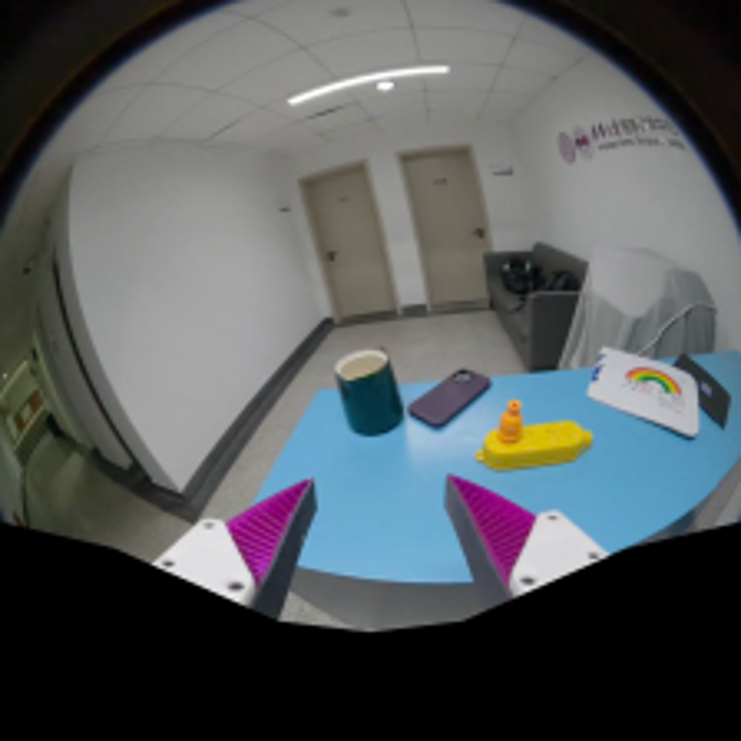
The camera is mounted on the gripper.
1. What's the grasp width for the green cup?
0.09 m
2. For this image, determine the depth of the yellow toy.
0.34 m
3. Say the depth of the phone.
0.50 m
4. For this image, determine the depth of the blue table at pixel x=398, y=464.
0.41 m
5. How far off is the green cup from whoever took this picture?
0.44 m
6. So how long's the green cup?
0.14 m
